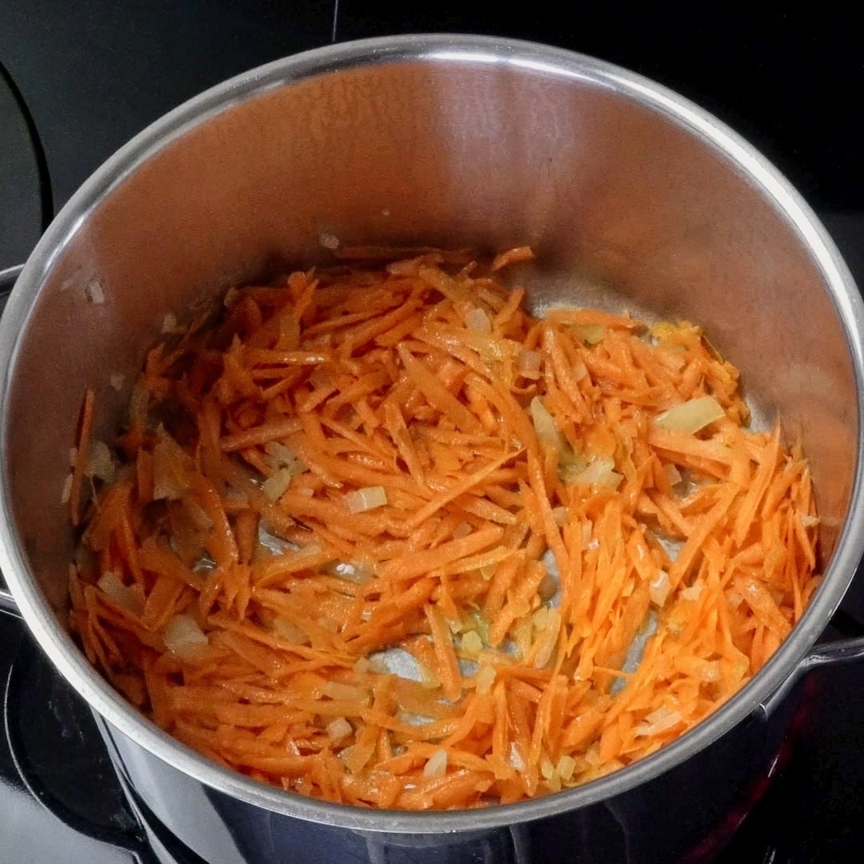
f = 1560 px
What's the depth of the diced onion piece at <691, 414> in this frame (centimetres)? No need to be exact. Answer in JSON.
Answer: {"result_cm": 45}
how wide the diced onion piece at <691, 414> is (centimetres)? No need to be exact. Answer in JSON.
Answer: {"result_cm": 1}
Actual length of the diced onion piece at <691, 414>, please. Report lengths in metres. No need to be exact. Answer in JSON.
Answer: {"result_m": 0.02}
